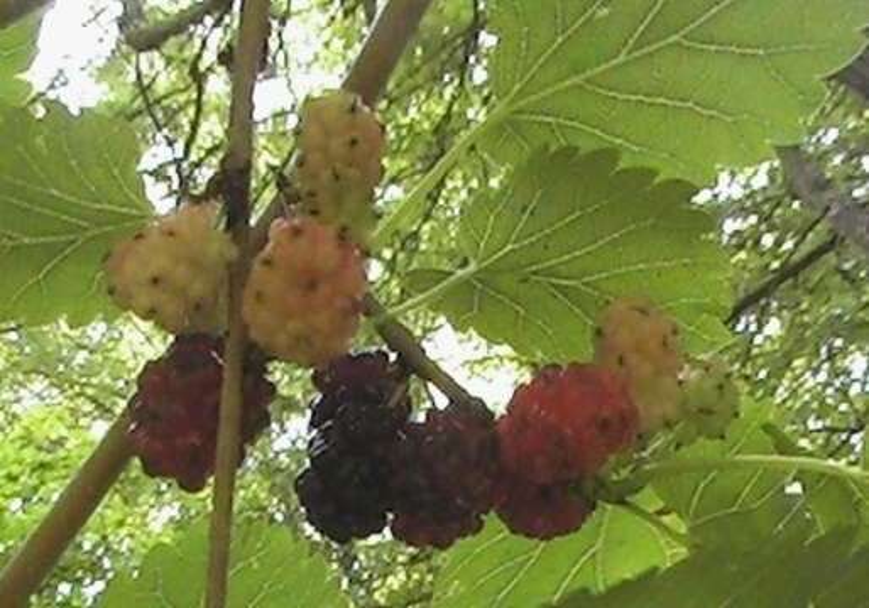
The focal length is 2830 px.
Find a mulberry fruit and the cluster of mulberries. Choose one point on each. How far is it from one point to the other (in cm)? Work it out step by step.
Mulberry fruit: at (354, 446), depth: about 31.1 cm
Cluster of mulberries: at (459, 455), depth: about 30.6 cm
Difference in the image plane: about 1.2 cm
Depth difference = 31.1 - 30.6 = 0.5 cm
Straight-line distance = sqrt(difference in the image plane^2 + depth difference^2) = sqrt(1.2^2 + 0.5^2) = 1.3 cm
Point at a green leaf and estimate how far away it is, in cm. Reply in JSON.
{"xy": [577, 257], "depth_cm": 35.7}
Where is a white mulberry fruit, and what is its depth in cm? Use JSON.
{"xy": [305, 293], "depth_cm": 29.5}
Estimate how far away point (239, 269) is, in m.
0.30
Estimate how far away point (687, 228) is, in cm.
35.8
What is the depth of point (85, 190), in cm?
35.4
